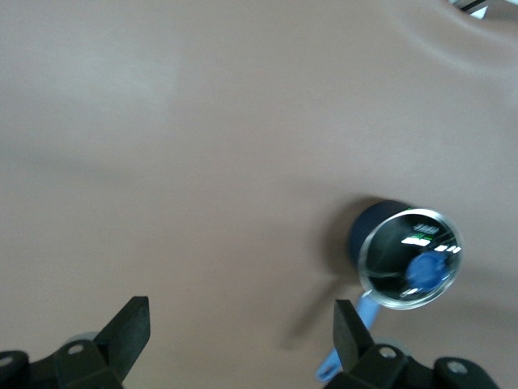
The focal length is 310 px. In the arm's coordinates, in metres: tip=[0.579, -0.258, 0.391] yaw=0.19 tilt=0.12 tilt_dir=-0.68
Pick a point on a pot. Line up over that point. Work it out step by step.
Pot: at (369, 230)
Going straight down, the gripper lands at: (237, 193)
Error right in the image ≈ 0.209 m
Error up in the image ≈ -0.057 m
Image right, in the arm's axes = (cos(yaw), sin(yaw)) = (cos(0.19), sin(0.19)) = (0.982, 0.189)
Image up, in the arm's axes = (-sin(yaw), cos(yaw)) = (-0.189, 0.982)
Move = error right * image right + error up * image up = 0.209 * (0.982, 0.189) + (-0.057) * (-0.189, 0.982) = (0.216, -0.016) m
Target = tip + move = (0.579, -0.258) + (0.216, -0.016) = (0.795, -0.274) m
Distance to move = sqrt(0.216^2 + (-0.016)^2) = 0.217 m
Lined up before moving (within 0.02 m)? 0.217 >= 0.02, so no
